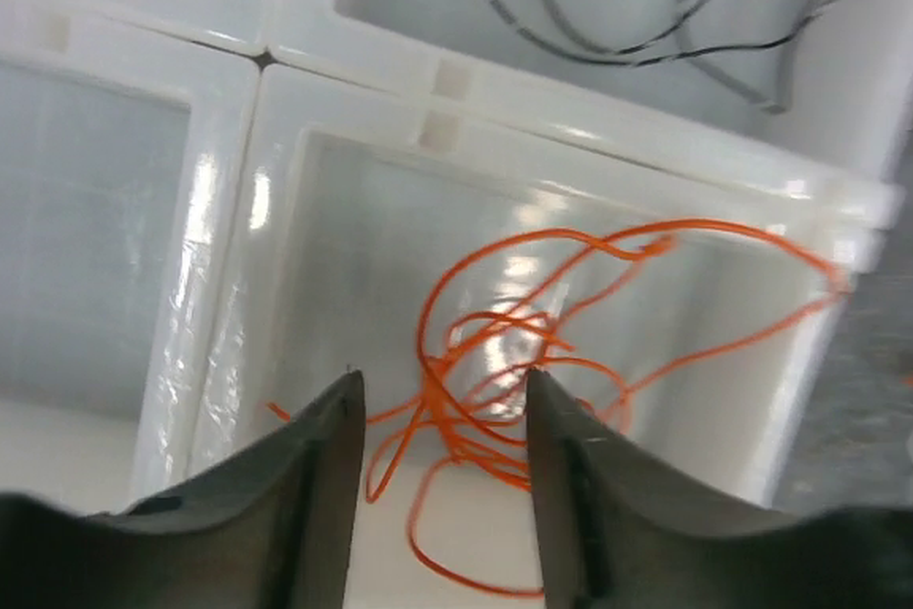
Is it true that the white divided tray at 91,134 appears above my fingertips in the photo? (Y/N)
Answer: Y.
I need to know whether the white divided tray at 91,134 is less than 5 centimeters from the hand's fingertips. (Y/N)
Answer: N.
